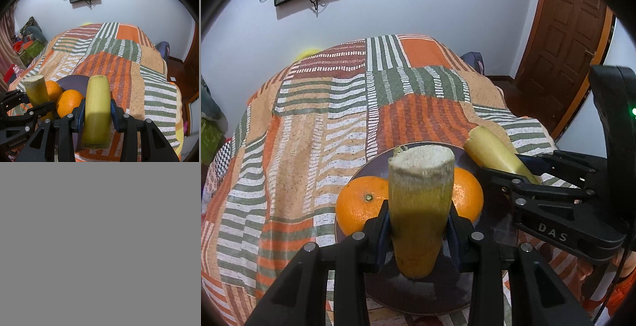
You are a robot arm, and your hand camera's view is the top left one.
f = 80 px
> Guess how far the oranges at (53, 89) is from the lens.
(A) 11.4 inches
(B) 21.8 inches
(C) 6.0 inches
(C)
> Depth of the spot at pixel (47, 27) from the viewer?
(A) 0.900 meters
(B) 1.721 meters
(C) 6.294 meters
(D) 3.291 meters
(A)
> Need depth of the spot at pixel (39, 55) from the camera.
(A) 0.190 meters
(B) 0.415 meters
(B)
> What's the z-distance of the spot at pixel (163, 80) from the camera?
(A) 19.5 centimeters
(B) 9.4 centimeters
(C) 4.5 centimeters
(A)
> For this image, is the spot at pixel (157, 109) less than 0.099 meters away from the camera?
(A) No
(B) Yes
(A)
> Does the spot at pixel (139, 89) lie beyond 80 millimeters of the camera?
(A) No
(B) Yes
(B)
